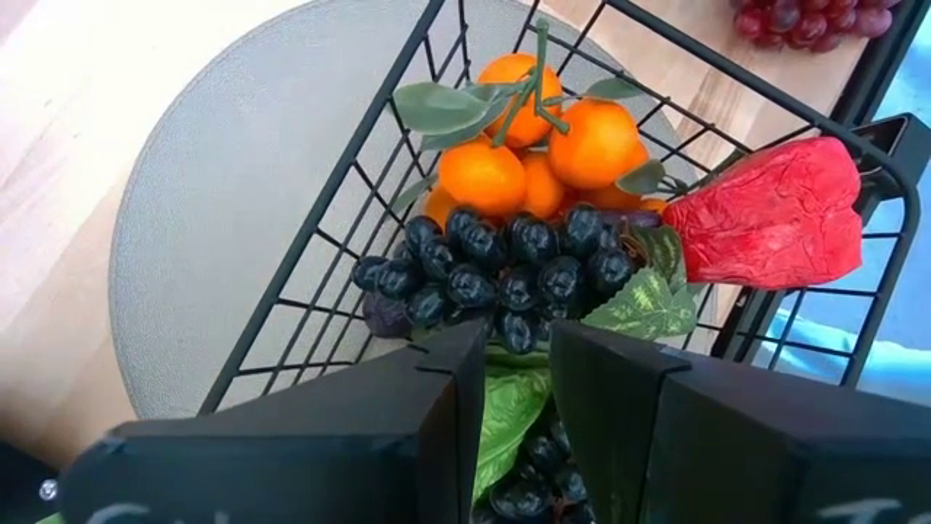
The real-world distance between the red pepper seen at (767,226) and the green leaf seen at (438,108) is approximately 5.8 inches.
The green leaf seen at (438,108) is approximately 0.8 inches in width.
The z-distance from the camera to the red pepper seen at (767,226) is 7.6 inches.
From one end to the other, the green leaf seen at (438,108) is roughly 1.5 inches.
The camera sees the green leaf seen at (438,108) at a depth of 8.1 inches.
